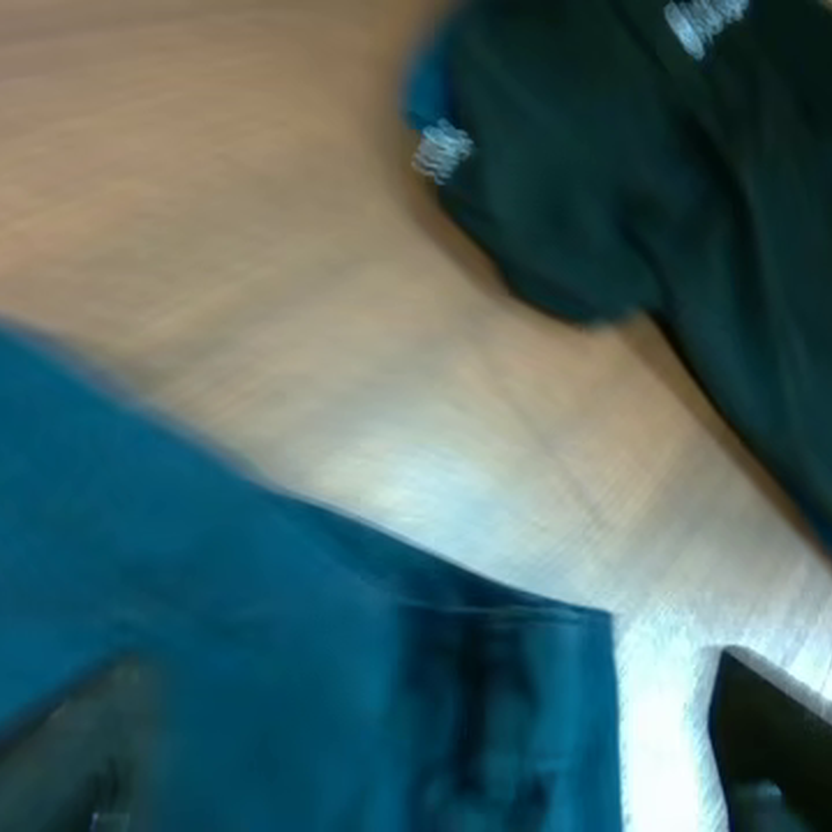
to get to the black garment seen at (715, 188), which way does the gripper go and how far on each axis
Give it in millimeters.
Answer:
147 millimeters right, then 8 millimeters up, then 335 millimeters forward.
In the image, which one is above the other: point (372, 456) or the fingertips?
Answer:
Point (372, 456).
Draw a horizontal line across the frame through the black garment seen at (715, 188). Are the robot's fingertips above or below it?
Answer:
Below.
